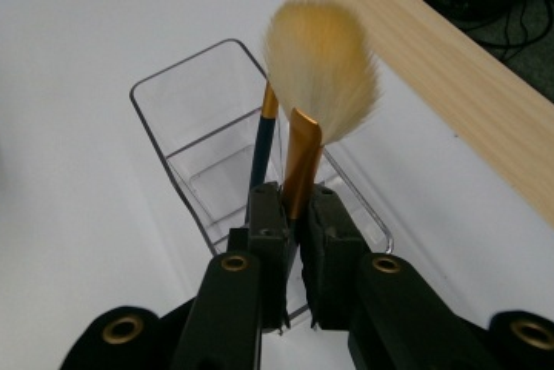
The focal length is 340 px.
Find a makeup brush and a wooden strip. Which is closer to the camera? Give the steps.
Makeup brush: at (317, 54), depth ≈ 7.5 cm
Wooden strip: at (519, 131), depth ≈ 27.8 cm
Comparison: 7.5 < 27.8
Closer to the camera: makeup brush
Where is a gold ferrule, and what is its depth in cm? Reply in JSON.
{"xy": [305, 134], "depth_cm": 7.9}
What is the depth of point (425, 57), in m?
0.316
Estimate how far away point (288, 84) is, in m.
0.080
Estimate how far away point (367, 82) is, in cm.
7.6
